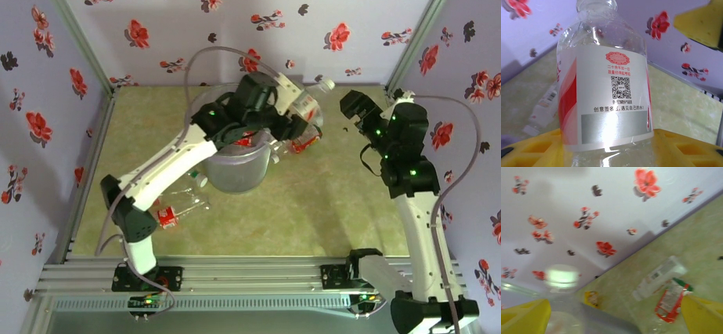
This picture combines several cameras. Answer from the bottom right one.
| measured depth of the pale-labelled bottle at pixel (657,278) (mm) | 437 |
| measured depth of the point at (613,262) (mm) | 739 |
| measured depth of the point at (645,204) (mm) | 526 |
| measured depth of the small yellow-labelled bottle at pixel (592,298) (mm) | 638 |
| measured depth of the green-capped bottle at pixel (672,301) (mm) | 371 |
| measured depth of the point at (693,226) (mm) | 505 |
